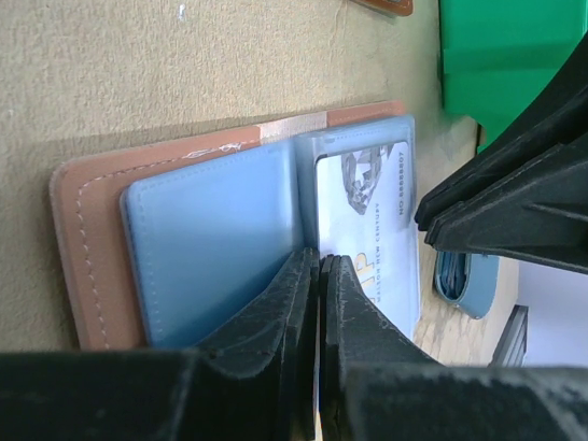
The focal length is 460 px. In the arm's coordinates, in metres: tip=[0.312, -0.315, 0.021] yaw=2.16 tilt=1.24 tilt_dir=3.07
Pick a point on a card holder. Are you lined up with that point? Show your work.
Card holder: pixel (208, 237)
Spot straight below the gripper: (289, 259)
Offset right in the image ≈ -0.047 m
Offset up in the image ≈ 0.012 m
Image right, in the arm's axes = (cos(yaw), sin(yaw)) = (cos(2.16), sin(2.16)) = (-0.556, 0.831)
Image up, in the arm's axes = (-sin(yaw), cos(yaw)) = (-0.831, -0.556)
Move = offset right · image right + offset up · image up = -0.047 · (-0.556, 0.831) + 0.012 · (-0.831, -0.556) = (0.016, -0.046) m
New position = tip + move = (0.312, -0.315) + (0.016, -0.046) = (0.328, -0.361) m
Length of the move = √(0.016² + (-0.046)²) = 0.049 m
Lined up (within 0.02 m)? 0.049 ≥ 0.02, so no
